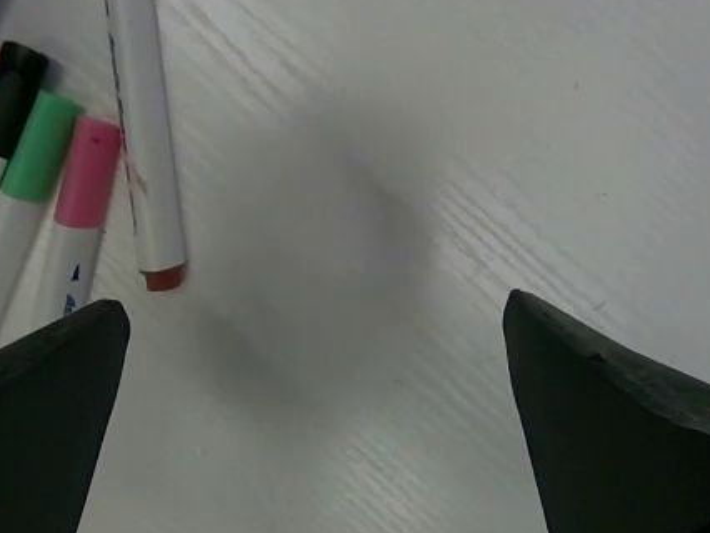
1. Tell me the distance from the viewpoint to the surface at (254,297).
Close to 0.196 m.
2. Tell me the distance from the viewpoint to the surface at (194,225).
Close to 0.190 m.
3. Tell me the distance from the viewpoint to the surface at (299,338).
Close to 0.199 m.
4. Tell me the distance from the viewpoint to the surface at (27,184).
Close to 0.177 m.
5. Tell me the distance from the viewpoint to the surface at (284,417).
Close to 0.204 m.
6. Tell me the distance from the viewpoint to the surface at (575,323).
Close to 0.122 m.
